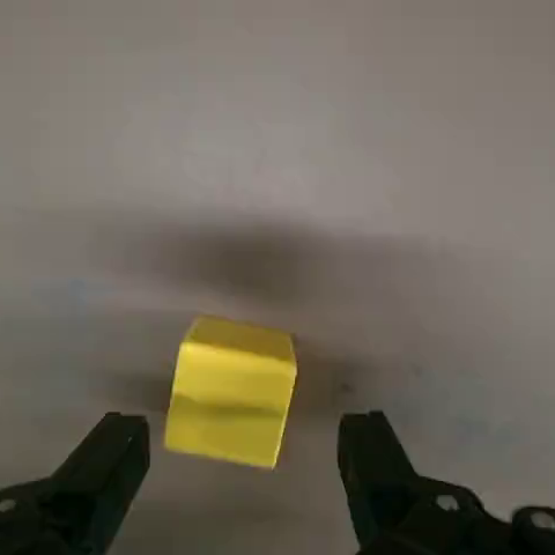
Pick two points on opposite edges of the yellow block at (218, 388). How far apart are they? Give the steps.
Actual span ≈ 5.0 cm
Edges: (173, 380), (291, 403)
Span in the image = √((291 - 173)² + (403 - 380)²) = 120 px
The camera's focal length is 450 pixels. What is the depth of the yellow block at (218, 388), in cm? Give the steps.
Distance from the camera = focal length · actual span / span in the image = 450 · 5.0 / 120 = 18.8 cm
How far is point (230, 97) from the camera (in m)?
0.213
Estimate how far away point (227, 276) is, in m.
0.227
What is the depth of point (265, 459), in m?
0.190
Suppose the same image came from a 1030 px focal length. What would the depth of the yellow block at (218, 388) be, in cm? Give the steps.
Distance from the camera = focal length · actual span / span in the image = 1030 · 5.0 / 120 = 42.9 cm
